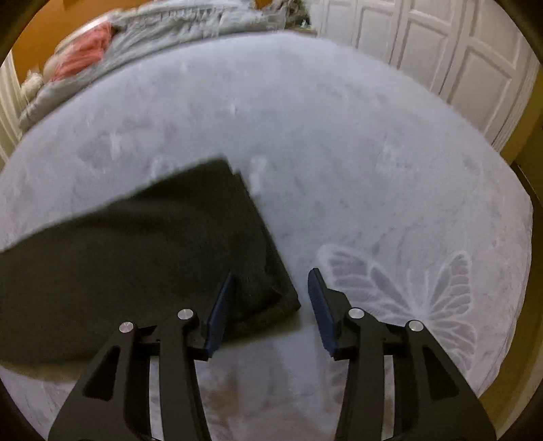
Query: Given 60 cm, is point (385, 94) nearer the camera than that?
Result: yes
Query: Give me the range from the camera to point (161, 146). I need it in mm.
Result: 211 mm
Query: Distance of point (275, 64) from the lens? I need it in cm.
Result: 36.9 cm
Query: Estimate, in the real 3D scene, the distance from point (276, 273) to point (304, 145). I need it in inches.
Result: 5.4 in
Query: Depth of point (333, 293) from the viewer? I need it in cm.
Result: 9.3 cm
